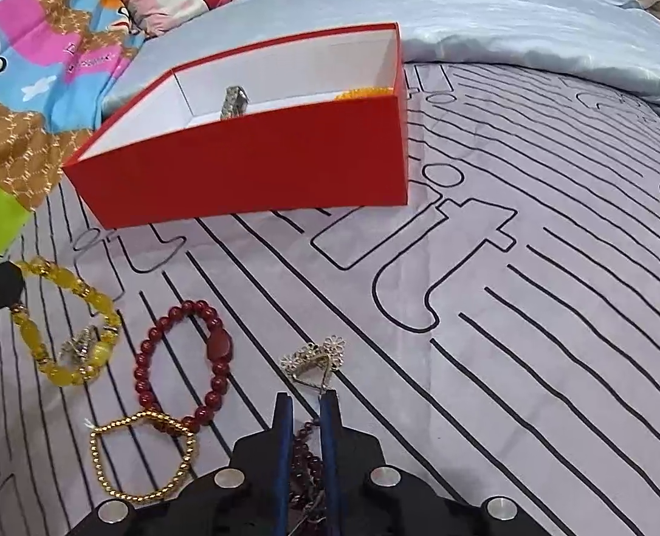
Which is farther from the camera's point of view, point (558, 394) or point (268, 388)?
point (268, 388)

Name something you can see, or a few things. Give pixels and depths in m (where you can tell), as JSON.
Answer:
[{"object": "dark purple bead necklace", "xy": [309, 500]}, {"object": "red bead bracelet", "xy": [184, 366]}, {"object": "silver flower pendant", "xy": [315, 363], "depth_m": 0.153}, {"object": "gold bead bracelet", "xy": [141, 457]}]

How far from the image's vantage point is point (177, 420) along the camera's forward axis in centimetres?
14.0

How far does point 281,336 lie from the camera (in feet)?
0.545

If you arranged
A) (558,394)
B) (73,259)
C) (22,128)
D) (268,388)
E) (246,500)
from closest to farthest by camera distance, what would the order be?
1. (246,500)
2. (558,394)
3. (268,388)
4. (73,259)
5. (22,128)

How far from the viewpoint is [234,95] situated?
31.0 centimetres

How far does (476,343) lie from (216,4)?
1.122 m

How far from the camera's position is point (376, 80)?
0.316 m

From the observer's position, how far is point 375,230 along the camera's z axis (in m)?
0.197

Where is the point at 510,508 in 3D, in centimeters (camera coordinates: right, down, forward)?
(4.0, 5.0, 6.2)

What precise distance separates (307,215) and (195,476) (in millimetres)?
148

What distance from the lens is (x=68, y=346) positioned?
187mm

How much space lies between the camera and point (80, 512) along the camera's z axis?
0.385 ft

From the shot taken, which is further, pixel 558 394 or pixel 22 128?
pixel 22 128

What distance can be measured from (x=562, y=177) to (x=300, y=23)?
421 millimetres

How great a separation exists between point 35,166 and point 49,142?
0.046 m

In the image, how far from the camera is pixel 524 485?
0.339 ft

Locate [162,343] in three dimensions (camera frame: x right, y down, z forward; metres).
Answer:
(-0.085, 0.037, 0.176)
